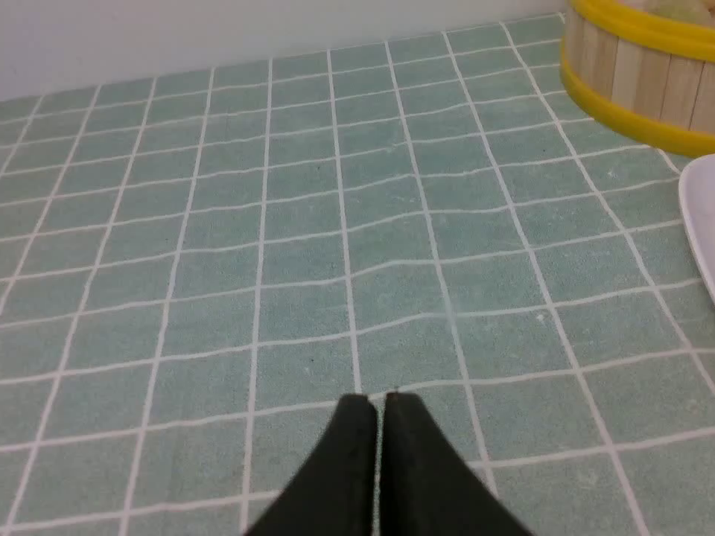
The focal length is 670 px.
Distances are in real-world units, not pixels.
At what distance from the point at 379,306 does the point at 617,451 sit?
126mm

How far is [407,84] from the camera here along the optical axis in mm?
496

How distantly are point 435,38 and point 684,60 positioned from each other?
0.233m

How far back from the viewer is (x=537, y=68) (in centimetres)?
49.0

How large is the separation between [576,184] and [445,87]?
0.480 feet

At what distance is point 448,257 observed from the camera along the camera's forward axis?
0.348 meters

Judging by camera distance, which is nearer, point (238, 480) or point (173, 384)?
point (238, 480)

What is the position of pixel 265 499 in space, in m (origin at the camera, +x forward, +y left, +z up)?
(0.259, 0.035, -0.089)

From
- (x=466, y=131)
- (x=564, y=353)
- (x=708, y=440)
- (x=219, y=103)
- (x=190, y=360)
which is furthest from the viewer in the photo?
(x=219, y=103)

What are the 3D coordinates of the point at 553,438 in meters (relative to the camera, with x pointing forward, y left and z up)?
(0.261, -0.076, -0.067)

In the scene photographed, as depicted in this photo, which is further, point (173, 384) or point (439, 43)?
point (439, 43)

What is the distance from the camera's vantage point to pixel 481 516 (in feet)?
0.253

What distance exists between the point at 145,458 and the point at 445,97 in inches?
12.42

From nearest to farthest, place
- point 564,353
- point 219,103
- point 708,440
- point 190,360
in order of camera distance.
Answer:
point 708,440
point 564,353
point 190,360
point 219,103

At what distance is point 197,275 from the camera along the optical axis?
364mm

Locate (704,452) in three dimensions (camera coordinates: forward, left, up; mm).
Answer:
(249, -129, -69)

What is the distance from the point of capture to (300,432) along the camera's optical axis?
0.279 m

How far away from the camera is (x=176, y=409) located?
0.977 feet

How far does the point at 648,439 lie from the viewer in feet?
0.840

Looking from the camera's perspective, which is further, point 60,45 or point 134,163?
point 60,45

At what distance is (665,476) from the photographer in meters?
0.244

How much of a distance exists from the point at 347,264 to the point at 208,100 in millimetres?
234

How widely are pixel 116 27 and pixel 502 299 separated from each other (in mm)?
394
